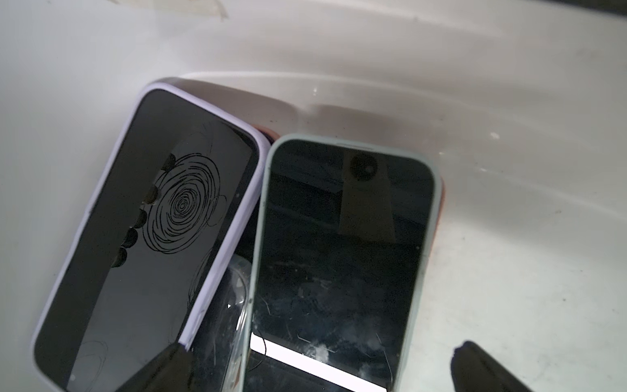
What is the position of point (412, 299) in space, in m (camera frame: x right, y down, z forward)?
(0.043, 0.042, 0.117)

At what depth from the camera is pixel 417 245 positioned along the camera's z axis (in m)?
0.11

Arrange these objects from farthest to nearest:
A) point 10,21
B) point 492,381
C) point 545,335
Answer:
point 545,335 > point 10,21 > point 492,381

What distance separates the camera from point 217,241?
13.0 cm

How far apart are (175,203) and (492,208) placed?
0.15m

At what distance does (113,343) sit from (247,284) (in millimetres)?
68

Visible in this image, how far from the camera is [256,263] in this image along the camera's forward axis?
129mm

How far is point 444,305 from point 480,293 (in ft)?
0.06

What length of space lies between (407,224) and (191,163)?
10.2 cm

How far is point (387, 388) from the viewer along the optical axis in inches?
4.84

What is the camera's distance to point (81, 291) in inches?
5.49

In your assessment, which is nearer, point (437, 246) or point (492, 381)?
point (492, 381)

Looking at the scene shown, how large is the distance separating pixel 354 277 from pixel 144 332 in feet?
0.34

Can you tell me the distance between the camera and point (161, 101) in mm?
134

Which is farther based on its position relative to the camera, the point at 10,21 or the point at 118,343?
the point at 118,343

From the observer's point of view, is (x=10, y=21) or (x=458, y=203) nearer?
(x=10, y=21)

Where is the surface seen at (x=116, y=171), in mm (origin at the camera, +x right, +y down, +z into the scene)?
(-97, -11, 139)

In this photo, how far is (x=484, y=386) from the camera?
7.8cm

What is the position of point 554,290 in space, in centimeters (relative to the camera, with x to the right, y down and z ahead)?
(12.0, 4.4, 13.0)

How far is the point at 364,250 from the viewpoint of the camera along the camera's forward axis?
119mm

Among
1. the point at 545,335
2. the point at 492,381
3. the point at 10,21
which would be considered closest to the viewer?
the point at 492,381

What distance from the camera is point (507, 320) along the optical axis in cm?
13.6
